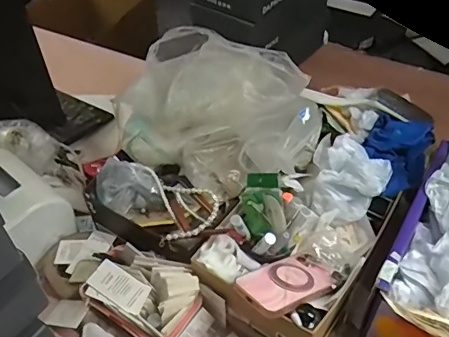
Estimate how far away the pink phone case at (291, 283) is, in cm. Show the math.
Opposite edges: (249, 302), (321, 266)
Physical span ≈ 10.2 cm
Apparent span = sqrt((321 - 249)^2 + (302 - 266)^2) = 80 px
Focal length ≈ 470 px
Distance = focal length * physical span / apparent span = 470 * 10.2 / 80 = 59.9 cm
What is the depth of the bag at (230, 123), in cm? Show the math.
Opposite edges: (121, 95), (294, 172)
Physical span ≈ 30.5 cm
Apparent span = sqrt((294 - 121)^2 + (172 - 95)^2) = 189 px
Distance = focal length * physical span / apparent span = 470 * 30.5 / 189 = 75.8 cm
